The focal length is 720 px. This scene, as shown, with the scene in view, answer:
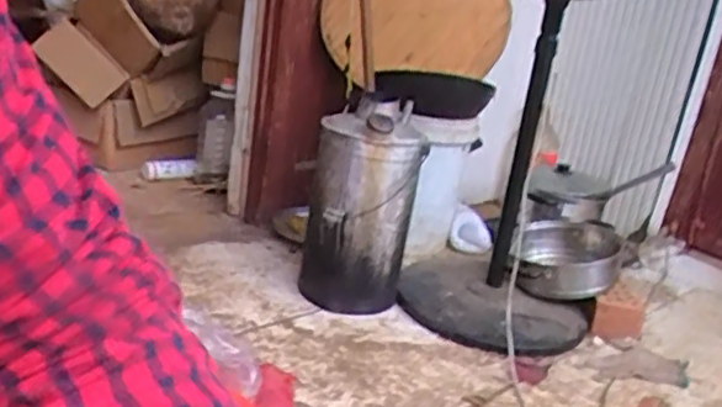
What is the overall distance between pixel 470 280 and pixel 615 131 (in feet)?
1.58

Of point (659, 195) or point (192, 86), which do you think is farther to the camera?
point (192, 86)

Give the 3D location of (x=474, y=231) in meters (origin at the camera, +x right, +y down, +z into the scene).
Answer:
(0.272, 0.066, 1.712)

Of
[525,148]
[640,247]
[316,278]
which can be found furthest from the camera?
[640,247]

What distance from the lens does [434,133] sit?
1540mm

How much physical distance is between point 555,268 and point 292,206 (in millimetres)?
587

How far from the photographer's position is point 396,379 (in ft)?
4.04

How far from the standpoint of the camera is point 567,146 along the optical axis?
70.57 inches

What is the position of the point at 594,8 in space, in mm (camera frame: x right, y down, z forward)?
(460, -384, 1411)

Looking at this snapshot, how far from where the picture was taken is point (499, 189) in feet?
6.08

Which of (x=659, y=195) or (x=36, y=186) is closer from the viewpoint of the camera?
(x=36, y=186)

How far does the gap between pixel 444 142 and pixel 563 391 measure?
21.98 inches

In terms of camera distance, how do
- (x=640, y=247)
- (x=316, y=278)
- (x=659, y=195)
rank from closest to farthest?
(x=316, y=278)
(x=659, y=195)
(x=640, y=247)

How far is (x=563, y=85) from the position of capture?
1.73 metres

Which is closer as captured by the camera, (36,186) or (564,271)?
(36,186)

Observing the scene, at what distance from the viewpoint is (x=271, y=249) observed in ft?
5.34

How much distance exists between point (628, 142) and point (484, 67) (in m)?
0.36

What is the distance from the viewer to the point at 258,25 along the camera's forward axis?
60.60 inches

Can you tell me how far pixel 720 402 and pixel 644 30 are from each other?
2.283 ft

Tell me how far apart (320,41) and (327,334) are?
660mm

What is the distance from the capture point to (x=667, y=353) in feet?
4.80

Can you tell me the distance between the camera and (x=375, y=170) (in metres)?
1.28

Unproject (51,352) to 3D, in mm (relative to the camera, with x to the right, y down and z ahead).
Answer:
(-105, 50, 243)
